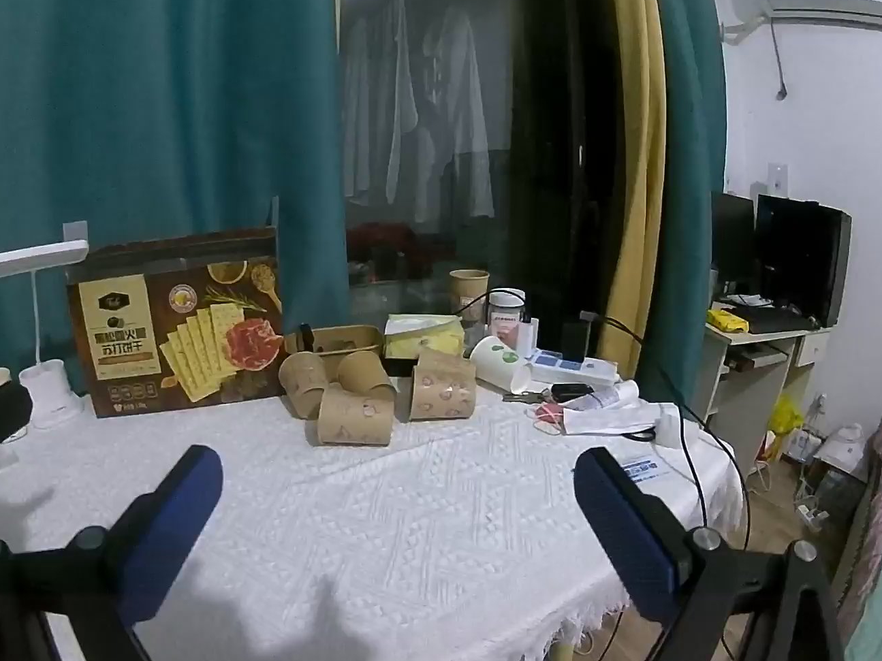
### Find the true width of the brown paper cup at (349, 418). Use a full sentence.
Side to side, the width of the brown paper cup at (349, 418) is about 2.3 inches.

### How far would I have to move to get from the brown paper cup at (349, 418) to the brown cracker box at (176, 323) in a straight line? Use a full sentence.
The actual distance between the brown paper cup at (349, 418) and the brown cracker box at (176, 323) is close to 11.4 inches.

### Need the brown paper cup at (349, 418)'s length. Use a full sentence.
The longest visible dimension of the brown paper cup at (349, 418) is 3.4 inches.

